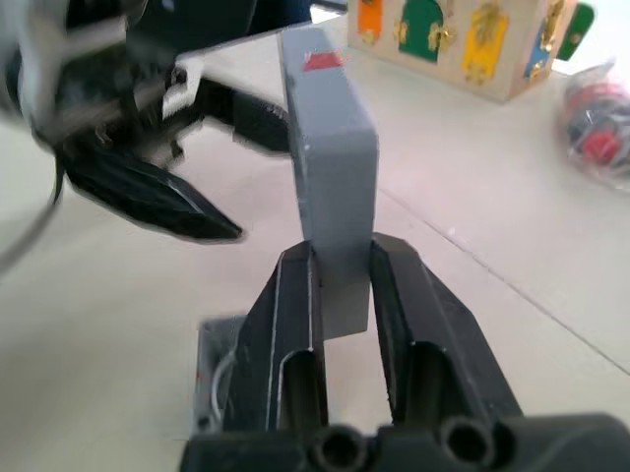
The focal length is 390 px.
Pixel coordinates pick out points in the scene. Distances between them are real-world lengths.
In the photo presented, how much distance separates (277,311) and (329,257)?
0.025 metres

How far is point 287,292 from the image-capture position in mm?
75

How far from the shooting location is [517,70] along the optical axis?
1.545 ft

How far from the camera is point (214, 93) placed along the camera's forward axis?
214 millimetres

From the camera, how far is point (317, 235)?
88 millimetres

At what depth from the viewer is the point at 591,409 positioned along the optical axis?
226mm

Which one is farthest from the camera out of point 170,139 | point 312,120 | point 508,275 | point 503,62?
point 503,62

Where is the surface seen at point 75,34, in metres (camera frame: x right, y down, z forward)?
(-0.103, -0.085, 0.163)

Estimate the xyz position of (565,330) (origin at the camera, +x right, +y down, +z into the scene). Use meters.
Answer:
(0.174, 0.068, 0.262)

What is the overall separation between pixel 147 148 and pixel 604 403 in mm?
300

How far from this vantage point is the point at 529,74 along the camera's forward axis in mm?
499

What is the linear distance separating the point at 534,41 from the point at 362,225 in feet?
1.674

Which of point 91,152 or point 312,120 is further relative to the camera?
point 91,152

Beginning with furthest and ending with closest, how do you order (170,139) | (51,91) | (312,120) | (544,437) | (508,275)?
1. (508,275)
2. (170,139)
3. (51,91)
4. (312,120)
5. (544,437)

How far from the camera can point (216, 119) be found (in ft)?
0.726

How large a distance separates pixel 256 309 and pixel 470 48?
523 millimetres

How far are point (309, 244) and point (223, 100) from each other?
0.503 feet

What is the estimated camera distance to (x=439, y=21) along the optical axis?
494mm

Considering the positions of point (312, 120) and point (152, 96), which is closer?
point (312, 120)

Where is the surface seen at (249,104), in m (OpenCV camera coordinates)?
(-0.036, -0.071, 0.212)

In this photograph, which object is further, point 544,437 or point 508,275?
point 508,275

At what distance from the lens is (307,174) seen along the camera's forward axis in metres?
0.079

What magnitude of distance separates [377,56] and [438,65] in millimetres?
111
